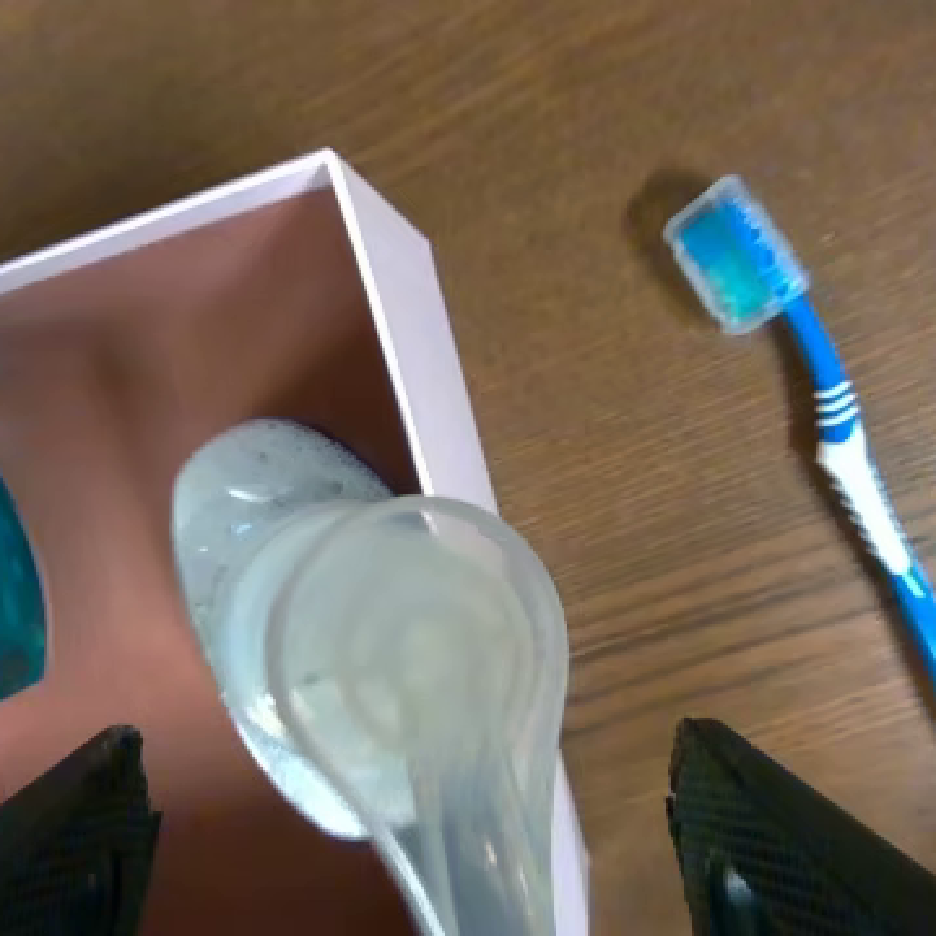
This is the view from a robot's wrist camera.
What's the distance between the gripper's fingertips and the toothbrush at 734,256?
6.6in

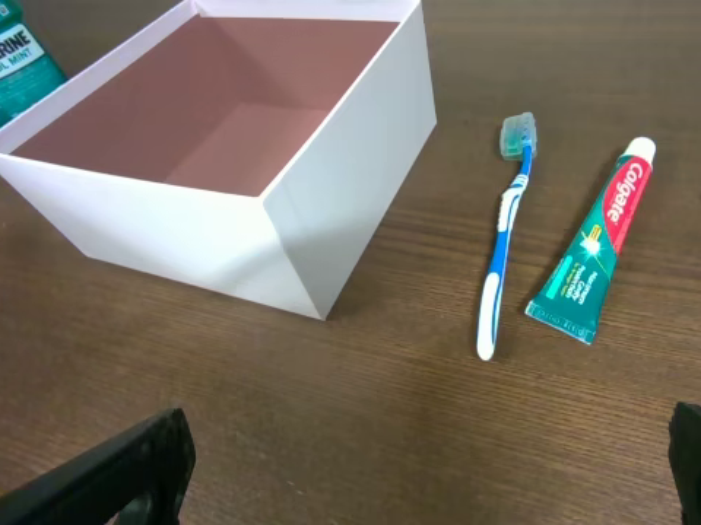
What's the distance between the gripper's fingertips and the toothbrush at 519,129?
10.8in

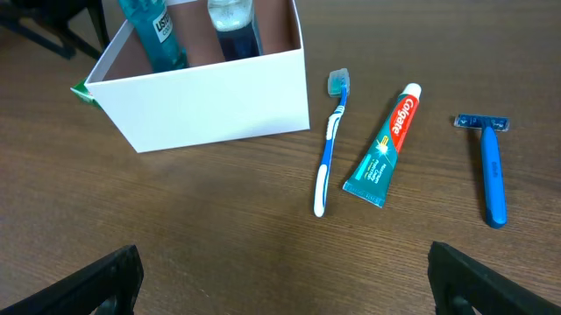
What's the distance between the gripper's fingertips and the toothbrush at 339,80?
10.6in

